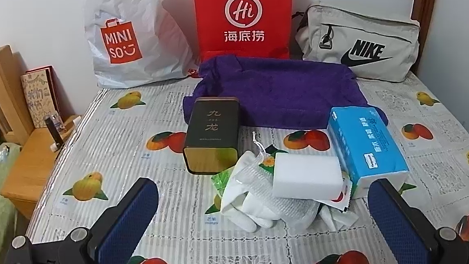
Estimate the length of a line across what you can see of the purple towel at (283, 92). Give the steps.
True span ≈ 35.0 cm
Endpoints: (196, 87), (365, 98)
Span in pixels = √((365 - 196)² + (98 - 87)²) = 169 px
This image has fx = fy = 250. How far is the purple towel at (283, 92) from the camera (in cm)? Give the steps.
Distance = focal length · true span / span in pixels = 250 · 35.0 / 169 = 51.8 cm
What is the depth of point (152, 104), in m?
0.507
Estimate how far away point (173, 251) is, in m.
0.266
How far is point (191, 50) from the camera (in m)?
0.663
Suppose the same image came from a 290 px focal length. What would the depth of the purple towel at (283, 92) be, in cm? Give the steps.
Distance = focal length · true span / span in pixels = 290 · 35.0 / 169 = 60.1 cm
